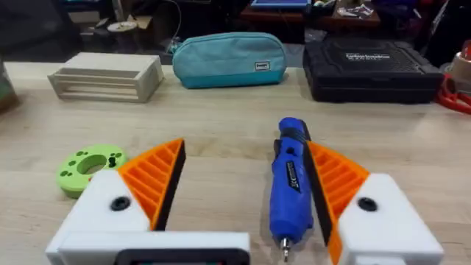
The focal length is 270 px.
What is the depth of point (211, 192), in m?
0.357
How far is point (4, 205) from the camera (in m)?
0.344
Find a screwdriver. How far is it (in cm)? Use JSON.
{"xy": [291, 221], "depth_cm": 27.5}
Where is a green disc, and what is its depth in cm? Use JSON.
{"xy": [89, 160], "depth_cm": 38.5}
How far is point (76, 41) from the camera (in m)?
1.695
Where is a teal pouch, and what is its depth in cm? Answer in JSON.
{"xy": [234, 59], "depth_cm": 55.2}
